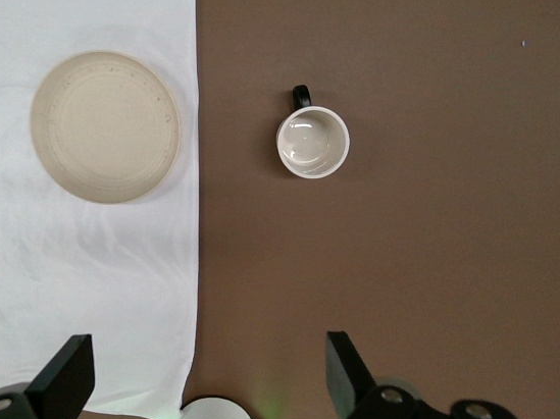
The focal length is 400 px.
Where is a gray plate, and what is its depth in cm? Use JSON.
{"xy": [106, 126], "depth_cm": 60.0}
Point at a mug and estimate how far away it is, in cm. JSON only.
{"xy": [314, 143], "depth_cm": 60.0}
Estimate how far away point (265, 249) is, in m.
0.642
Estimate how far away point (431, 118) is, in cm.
59.2
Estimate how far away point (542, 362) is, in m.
0.666
